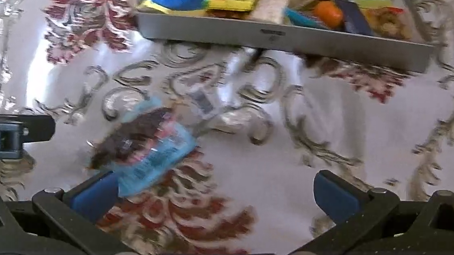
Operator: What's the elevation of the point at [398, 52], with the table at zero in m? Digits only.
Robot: 0.063
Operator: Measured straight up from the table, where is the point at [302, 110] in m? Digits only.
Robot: 0.029
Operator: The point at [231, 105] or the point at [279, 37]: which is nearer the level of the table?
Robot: point at [231, 105]
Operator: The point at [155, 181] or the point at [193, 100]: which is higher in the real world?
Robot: point at [193, 100]
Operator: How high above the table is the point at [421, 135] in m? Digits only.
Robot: 0.017
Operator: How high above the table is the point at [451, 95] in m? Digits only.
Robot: 0.045
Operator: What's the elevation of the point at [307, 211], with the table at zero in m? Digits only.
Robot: 0.000
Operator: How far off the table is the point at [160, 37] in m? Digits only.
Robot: 0.054
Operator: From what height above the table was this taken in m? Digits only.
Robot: 0.193
